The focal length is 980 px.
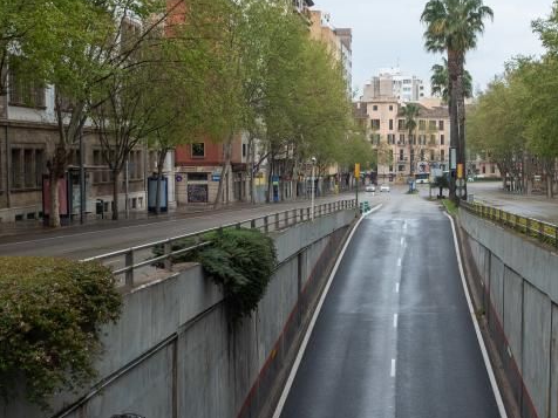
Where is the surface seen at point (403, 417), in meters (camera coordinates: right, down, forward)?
(3.44, 5.75, 26.75)

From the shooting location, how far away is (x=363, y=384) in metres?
29.8

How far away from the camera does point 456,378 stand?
99.0 feet

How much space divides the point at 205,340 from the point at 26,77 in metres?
23.9

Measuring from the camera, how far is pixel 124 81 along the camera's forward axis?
5083cm

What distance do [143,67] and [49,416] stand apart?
140 feet

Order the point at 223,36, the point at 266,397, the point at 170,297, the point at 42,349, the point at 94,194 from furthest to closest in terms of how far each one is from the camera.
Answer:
1. the point at 94,194
2. the point at 223,36
3. the point at 266,397
4. the point at 170,297
5. the point at 42,349

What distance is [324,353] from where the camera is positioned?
1317 inches

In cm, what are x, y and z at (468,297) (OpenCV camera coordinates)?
(819, 385, 4200)

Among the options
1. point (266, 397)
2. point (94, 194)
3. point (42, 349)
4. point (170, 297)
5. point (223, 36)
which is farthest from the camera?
point (94, 194)

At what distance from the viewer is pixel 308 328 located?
121 ft

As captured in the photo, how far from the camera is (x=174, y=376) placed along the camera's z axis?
1618 centimetres

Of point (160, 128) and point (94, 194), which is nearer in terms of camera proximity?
point (160, 128)

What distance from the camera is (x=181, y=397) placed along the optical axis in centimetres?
1668

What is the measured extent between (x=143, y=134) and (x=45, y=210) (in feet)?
25.6

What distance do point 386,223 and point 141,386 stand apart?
2297 inches

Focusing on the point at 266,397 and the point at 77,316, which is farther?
the point at 266,397

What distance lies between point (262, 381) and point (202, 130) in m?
35.6

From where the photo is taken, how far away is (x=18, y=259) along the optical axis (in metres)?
12.2

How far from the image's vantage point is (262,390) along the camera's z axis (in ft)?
88.8

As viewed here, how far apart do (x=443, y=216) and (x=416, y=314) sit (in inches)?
1579

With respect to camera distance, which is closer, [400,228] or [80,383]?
[80,383]

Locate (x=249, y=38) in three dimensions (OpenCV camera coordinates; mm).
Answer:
(-2195, -12692, 73337)
